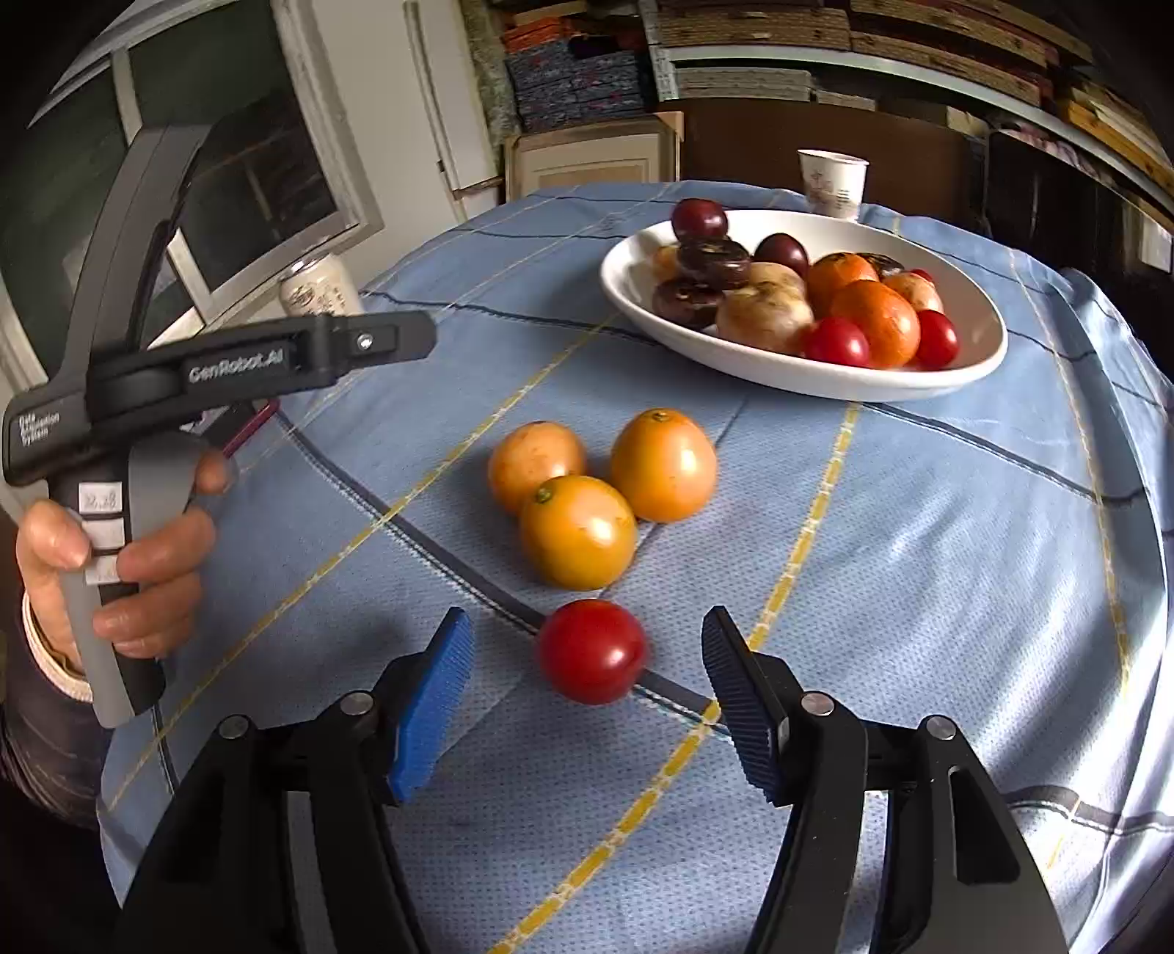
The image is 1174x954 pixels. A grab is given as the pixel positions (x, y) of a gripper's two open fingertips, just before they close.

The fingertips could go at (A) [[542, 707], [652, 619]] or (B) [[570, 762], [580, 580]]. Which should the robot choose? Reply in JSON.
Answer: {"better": "A", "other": "blocked"}

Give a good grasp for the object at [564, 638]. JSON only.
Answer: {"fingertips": [[519, 701], [674, 625]]}

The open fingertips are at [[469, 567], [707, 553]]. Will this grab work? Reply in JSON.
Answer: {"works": true}

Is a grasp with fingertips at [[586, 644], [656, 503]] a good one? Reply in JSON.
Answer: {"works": false, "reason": "blocked"}

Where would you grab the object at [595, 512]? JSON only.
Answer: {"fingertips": [[511, 548], [661, 560]]}

